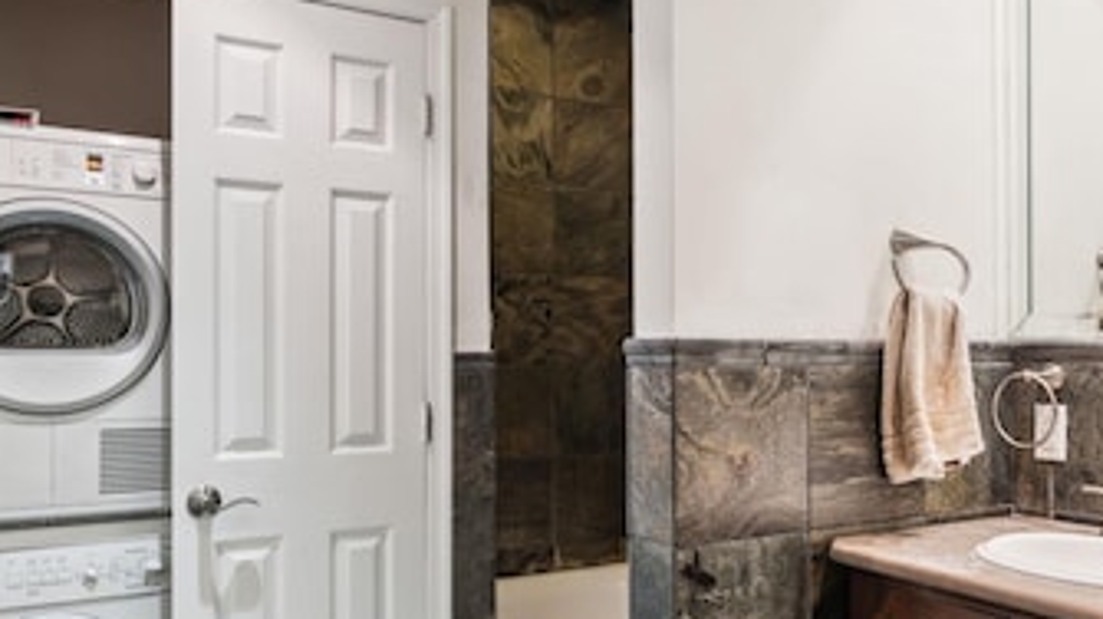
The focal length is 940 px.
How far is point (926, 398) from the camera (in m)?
1.839
